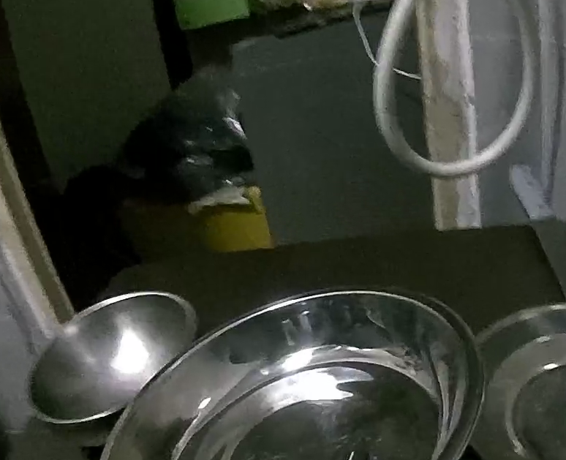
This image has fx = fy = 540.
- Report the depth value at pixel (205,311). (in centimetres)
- about 43.9 centimetres
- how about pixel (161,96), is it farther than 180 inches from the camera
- no
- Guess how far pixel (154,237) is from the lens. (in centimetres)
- about 181.6 centimetres
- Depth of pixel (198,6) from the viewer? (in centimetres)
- about 176.6 centimetres
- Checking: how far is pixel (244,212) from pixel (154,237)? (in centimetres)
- about 33.5 centimetres
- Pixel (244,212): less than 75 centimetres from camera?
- no
